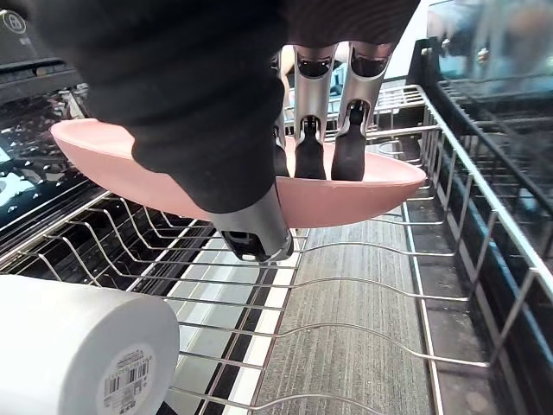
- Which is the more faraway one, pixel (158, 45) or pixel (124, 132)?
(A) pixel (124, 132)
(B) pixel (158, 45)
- (A)
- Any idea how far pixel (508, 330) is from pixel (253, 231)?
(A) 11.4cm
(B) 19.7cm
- (B)
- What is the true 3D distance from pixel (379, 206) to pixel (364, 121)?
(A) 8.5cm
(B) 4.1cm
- (B)
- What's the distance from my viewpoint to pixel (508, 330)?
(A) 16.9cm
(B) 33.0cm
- (A)
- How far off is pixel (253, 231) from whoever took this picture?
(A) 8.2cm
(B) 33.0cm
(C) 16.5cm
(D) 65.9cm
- (A)
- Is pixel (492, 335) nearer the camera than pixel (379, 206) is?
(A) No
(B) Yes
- (A)
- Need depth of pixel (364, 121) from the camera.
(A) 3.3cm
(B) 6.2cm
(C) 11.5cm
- (C)
